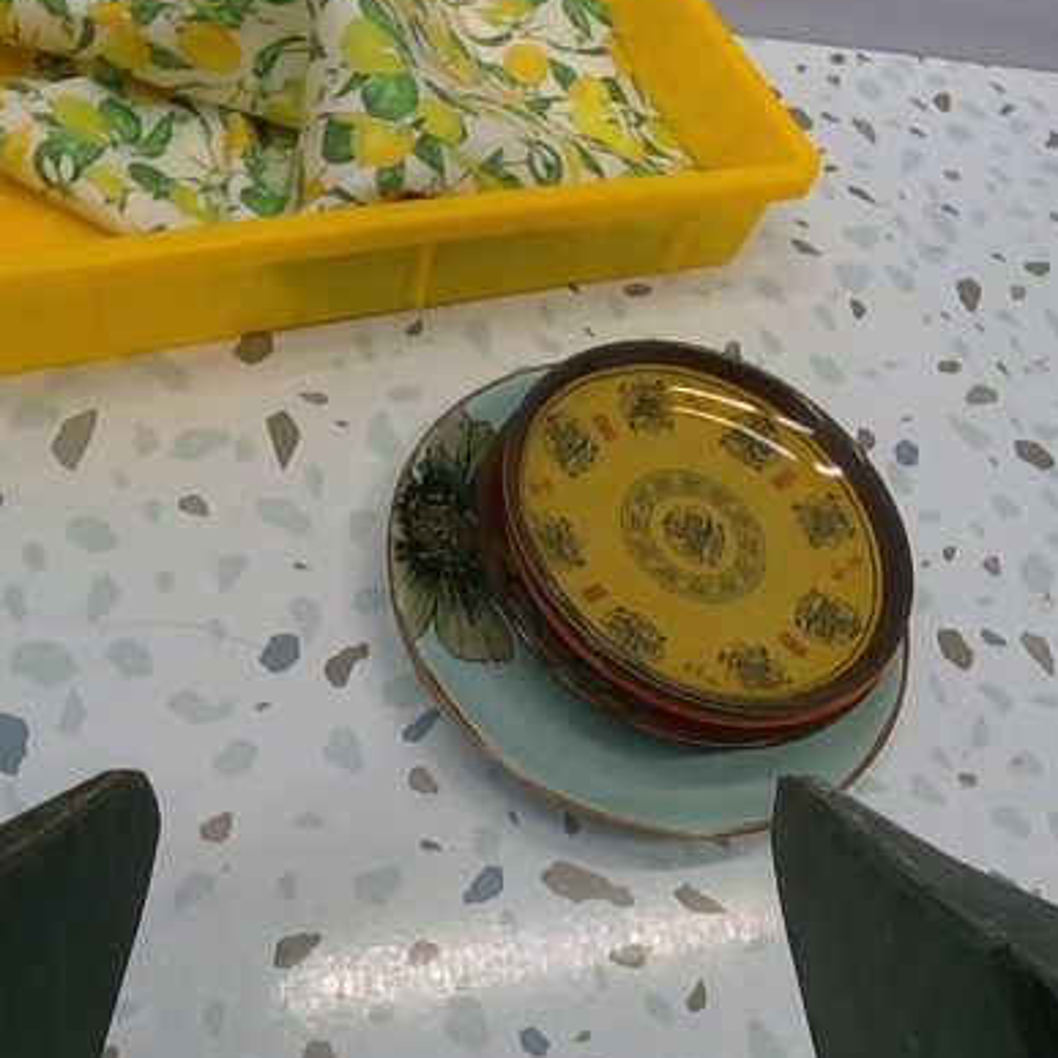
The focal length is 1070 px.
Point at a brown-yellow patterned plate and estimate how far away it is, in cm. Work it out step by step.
Position in the image: (706, 531)
Edge pixels: (523, 408), (889, 653)
Apparent span = sqrt((889 - 523)^2 + (653 - 408)^2) = 440 px
Real span: about 14.8 cm
Distance from the camera = focal length * real span / apparent span = 1070 * 14.8 / 440 = 36.0 cm
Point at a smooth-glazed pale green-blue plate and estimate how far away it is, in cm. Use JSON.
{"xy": [572, 753], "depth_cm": 35.0}
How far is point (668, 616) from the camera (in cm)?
35.1
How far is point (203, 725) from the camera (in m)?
0.343
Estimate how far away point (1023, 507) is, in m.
0.481
